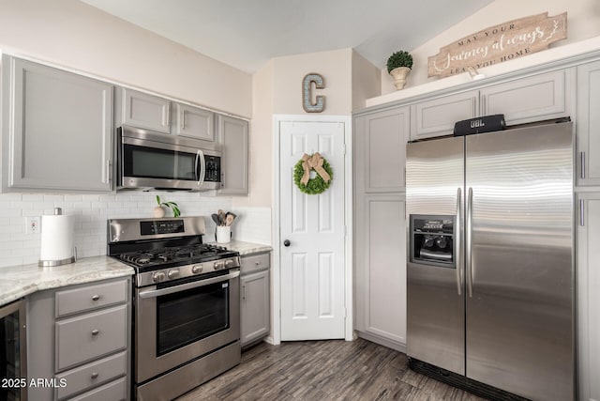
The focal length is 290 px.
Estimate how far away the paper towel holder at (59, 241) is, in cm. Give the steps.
Opposite edges: (56, 207), (56, 266)
Real size ≈ 39.0 cm
Size in the image = 266 - 207 = 59 px
Distance from the camera = focal length × real size / size in the image = 290 × 39.0 / 59 = 191.7 cm
